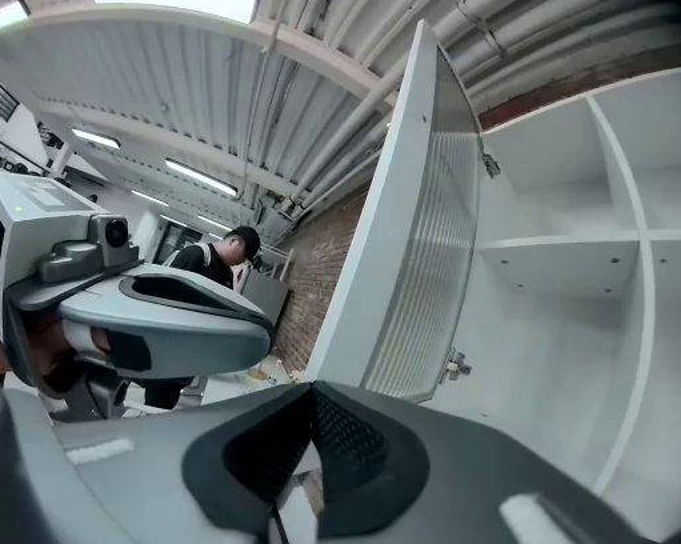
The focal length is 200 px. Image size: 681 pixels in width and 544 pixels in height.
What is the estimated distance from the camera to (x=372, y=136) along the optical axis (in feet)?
3.982

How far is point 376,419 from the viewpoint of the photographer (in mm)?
60

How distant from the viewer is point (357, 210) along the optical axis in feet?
5.495

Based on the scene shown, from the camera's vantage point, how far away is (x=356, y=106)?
4.528ft

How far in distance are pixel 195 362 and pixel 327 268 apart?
1.699 metres

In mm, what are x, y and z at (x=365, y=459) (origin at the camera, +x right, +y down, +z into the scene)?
(11, 66, 55)

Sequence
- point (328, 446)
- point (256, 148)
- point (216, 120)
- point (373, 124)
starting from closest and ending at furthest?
point (328, 446) → point (373, 124) → point (216, 120) → point (256, 148)

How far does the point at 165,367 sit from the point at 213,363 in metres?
0.021

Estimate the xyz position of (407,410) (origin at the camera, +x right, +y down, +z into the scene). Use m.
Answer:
(0.027, 0.052, 0.066)

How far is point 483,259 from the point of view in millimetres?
341

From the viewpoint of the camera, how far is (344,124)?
1.207 metres

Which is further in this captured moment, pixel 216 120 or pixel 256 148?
pixel 256 148

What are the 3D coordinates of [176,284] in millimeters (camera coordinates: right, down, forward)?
(-95, 6, 96)

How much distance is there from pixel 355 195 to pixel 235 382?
1.799 metres

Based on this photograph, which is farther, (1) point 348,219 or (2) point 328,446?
(1) point 348,219

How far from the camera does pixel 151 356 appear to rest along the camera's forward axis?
57 millimetres

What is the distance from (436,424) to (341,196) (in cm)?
226.7

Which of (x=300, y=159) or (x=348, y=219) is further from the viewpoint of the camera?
(x=300, y=159)

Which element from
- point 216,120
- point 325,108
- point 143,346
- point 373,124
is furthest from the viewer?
point 216,120

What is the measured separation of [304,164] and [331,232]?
3.405ft

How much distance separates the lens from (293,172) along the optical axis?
101.03 inches

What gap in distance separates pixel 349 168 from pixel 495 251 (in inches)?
61.94

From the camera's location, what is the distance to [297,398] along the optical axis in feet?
0.271
